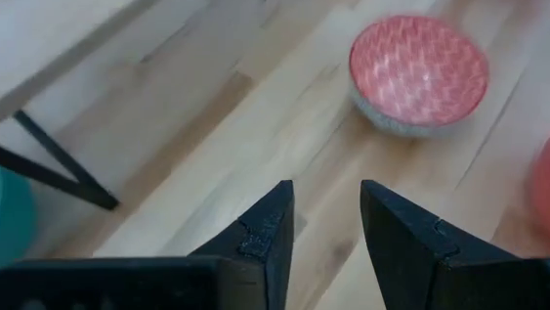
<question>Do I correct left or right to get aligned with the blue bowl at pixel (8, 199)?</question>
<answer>left</answer>
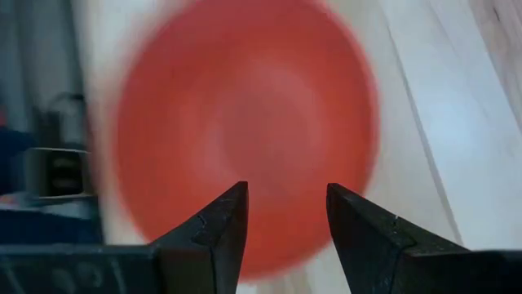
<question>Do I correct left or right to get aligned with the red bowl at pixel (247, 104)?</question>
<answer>left</answer>
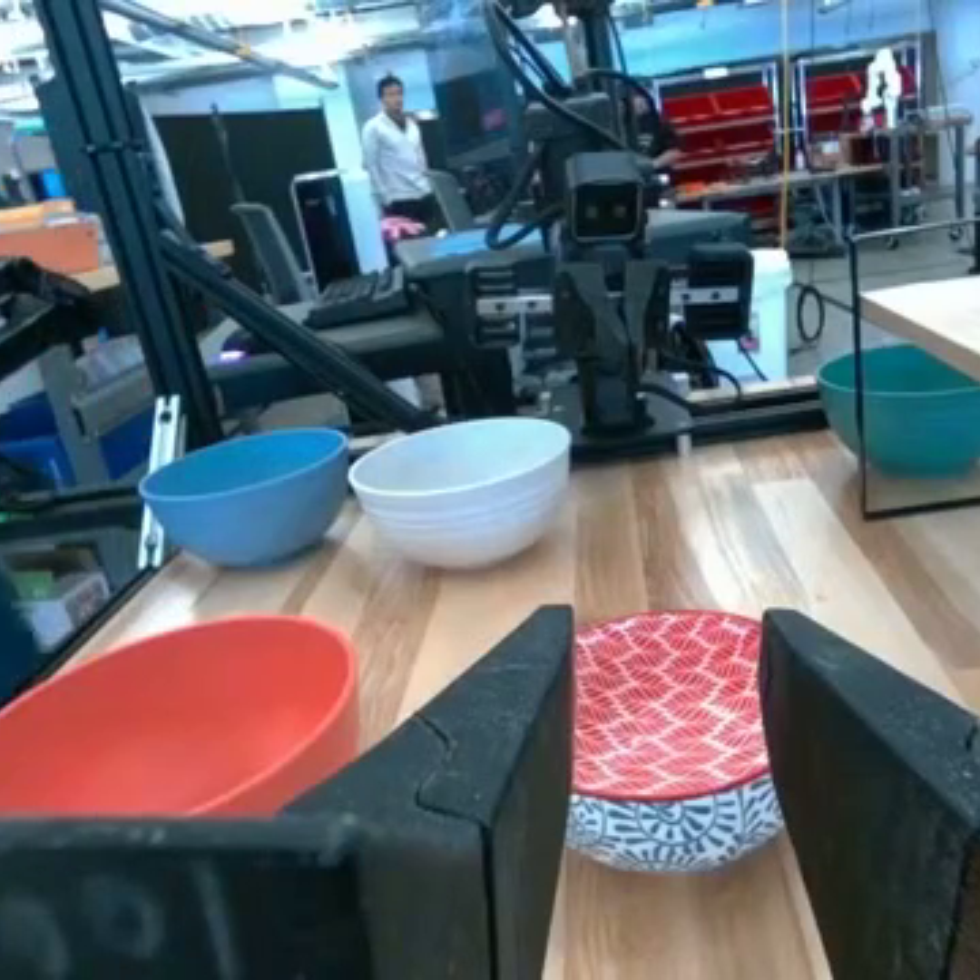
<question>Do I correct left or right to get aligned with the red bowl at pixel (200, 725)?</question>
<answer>left</answer>
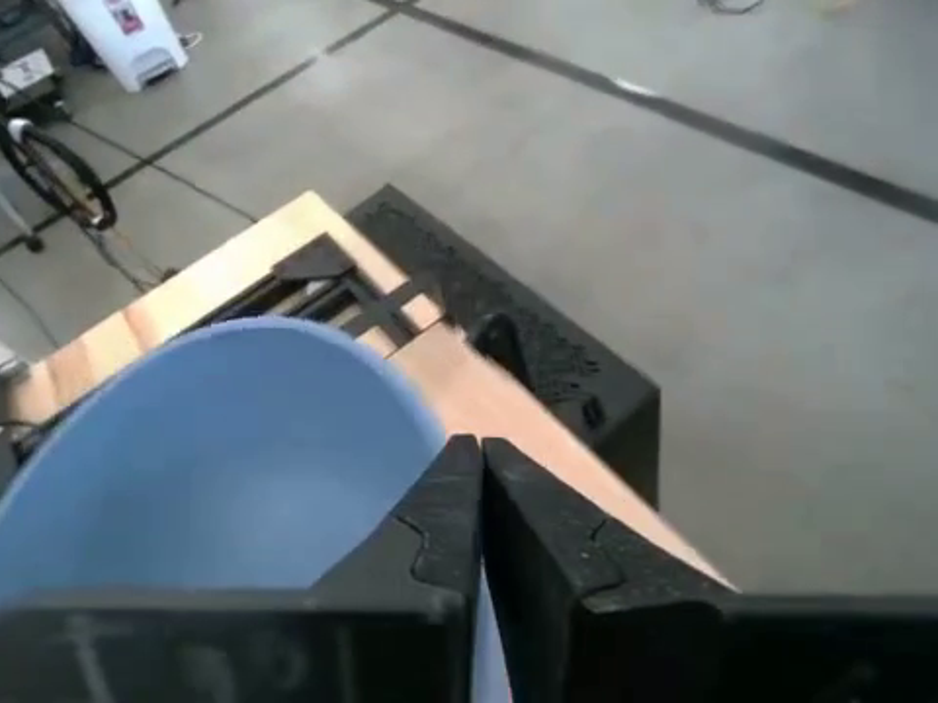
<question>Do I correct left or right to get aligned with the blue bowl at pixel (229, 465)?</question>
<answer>left</answer>
